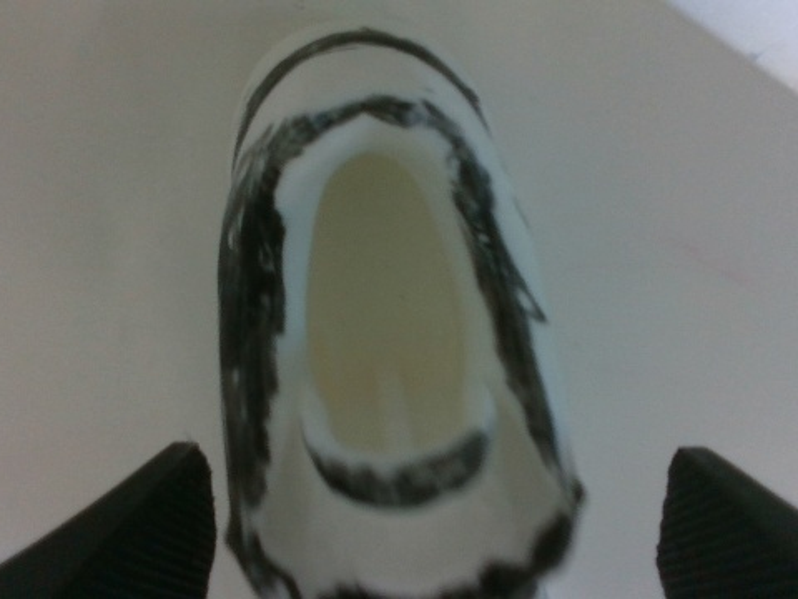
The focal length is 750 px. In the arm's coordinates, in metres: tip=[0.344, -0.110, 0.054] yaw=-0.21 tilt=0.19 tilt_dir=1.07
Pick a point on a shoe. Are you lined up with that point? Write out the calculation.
Shoe: pixel (391, 316)
Where the gripper would land: (433, 506)
Offset right in the picture ≈ -0.005 m
Offset up in the picture ≈ 0.022 m
Picture right, in the arm's axes = (cos(yaw), sin(yaw)) = (cos(-0.21), sin(-0.21)) = (0.978, -0.208)
Picture up, in the arm's axes = (-sin(yaw), cos(yaw)) = (0.208, 0.978)
Move = offset right × picture right + offset up × picture up = -0.005 × (0.978, -0.208) + 0.022 × (0.208, 0.978) = (0.000, 0.023) m
Target = tip + move = (0.344, -0.110) + (0.000, 0.023) = (0.344, -0.087) m
Distance to move = √(0.000² + 0.023²) = 0.023 m
Lined up (within 0.02 m)? 0.023 ≥ 0.02, so no
